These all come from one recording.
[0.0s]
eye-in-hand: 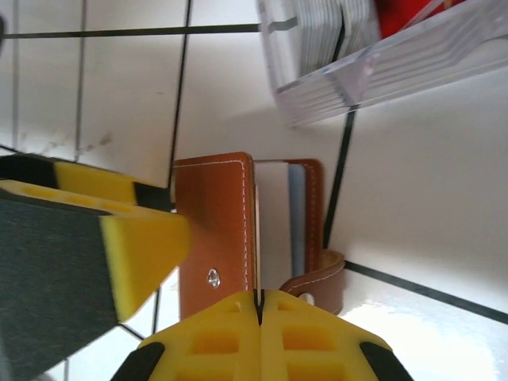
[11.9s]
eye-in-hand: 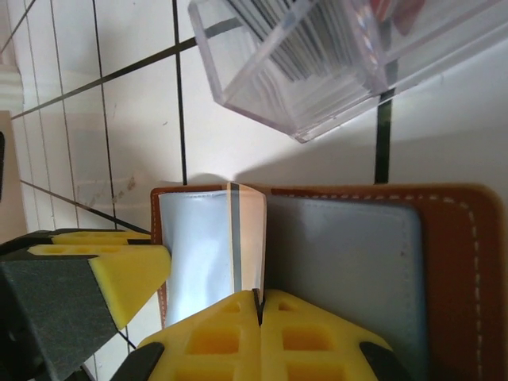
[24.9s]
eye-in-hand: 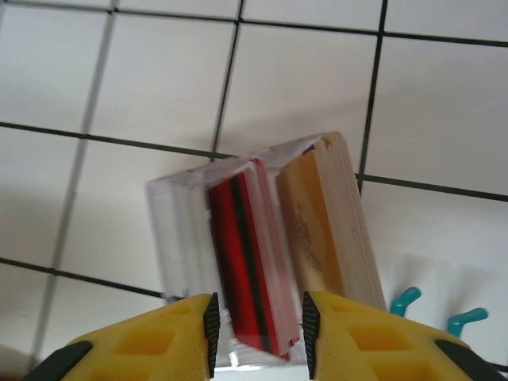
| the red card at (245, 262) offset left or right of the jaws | 0.7cm left |
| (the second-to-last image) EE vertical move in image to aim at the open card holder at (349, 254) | up |
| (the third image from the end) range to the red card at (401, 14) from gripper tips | 8.9cm |
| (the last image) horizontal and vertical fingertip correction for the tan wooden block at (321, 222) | 2.6cm right / 0.5cm up |
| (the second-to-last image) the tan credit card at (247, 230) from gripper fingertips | 3.1cm |
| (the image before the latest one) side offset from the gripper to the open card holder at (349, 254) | 2.5cm right |
